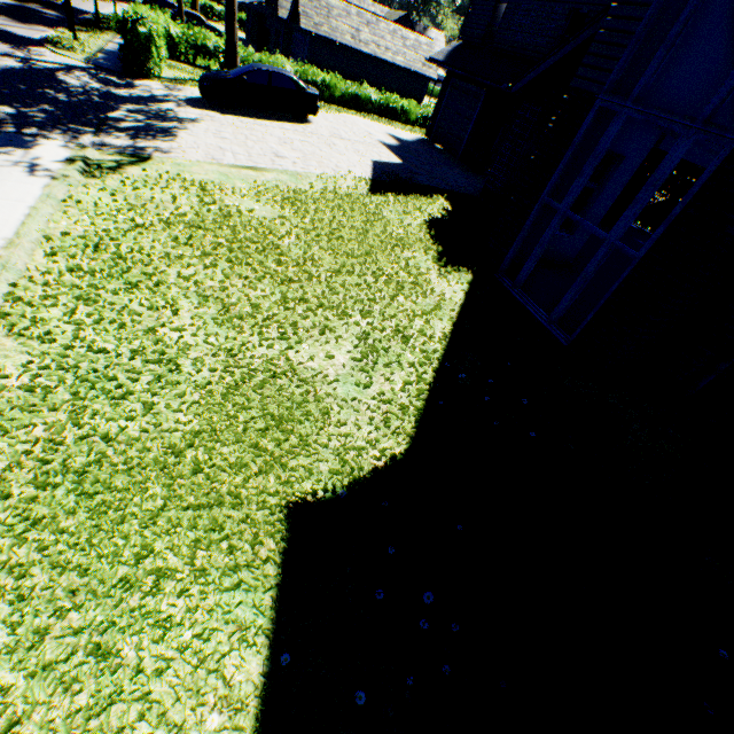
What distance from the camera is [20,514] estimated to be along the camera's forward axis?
3.36 meters

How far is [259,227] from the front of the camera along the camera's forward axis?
26.9 feet

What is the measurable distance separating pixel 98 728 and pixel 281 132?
16.7m

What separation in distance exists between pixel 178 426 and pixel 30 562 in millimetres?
1702

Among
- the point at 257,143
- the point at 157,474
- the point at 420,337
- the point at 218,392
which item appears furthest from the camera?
the point at 257,143

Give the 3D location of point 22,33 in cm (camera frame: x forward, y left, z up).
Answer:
(1619, 1520, 1470)

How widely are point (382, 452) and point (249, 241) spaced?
5.49m

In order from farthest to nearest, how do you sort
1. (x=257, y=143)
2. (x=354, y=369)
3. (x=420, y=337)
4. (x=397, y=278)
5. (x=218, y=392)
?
(x=257, y=143)
(x=397, y=278)
(x=420, y=337)
(x=354, y=369)
(x=218, y=392)

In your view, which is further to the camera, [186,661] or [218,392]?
[218,392]

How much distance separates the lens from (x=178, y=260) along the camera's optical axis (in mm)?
6953

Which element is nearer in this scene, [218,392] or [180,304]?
[218,392]

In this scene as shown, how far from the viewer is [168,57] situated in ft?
69.1

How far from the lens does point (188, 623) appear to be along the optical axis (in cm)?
311

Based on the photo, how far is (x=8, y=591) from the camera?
2.95 metres

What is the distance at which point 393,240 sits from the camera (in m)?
9.39

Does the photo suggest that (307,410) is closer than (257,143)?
Yes

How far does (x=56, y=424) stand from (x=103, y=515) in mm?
1330

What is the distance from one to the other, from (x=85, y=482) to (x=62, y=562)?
803mm

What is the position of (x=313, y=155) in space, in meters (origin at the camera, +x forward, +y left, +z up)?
(13.01, 1.89, 7.50)

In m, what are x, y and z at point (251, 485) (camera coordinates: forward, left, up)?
(4.06, 1.27, -1.31)

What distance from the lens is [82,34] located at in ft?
62.6

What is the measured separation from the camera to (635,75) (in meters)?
6.91

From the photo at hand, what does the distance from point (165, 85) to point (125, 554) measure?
66.6ft
